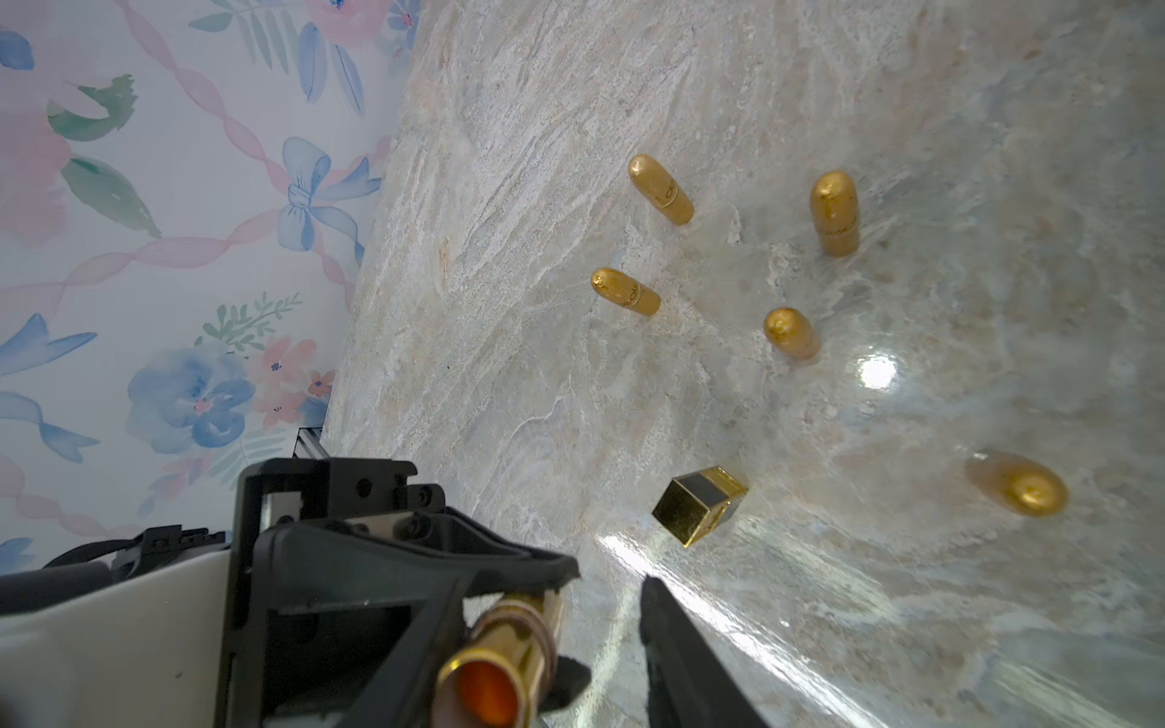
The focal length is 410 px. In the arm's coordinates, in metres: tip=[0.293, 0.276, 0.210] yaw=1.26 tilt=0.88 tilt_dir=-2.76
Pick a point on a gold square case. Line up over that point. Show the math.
Gold square case: at (699, 504)
Where the gripper would land: (559, 597)
Offset right in the image: about -0.009 m (as if seen from straight overhead; perspective puts the point's pixel right of the landing spot)
Offset up in the image: about 0.005 m
Image right, in the arm's axes = (cos(yaw), sin(yaw)) = (cos(1.26), sin(1.26)) = (0.306, 0.952)
Image up, in the arm's axes = (-sin(yaw), cos(yaw)) = (-0.952, 0.306)
Move = offset right * image right + offset up * image up = -0.009 * (0.306, 0.952) + 0.005 * (-0.952, 0.306) = (-0.008, -0.007) m
Goal = tip + move = (0.293, 0.276) + (-0.008, -0.007) = (0.285, 0.269) m
Length of the move = sqrt((-0.008)^2 + (-0.007)^2) = 0.011 m
Lined up already (within 0.02 m)? 0.011 < 0.02, so yes
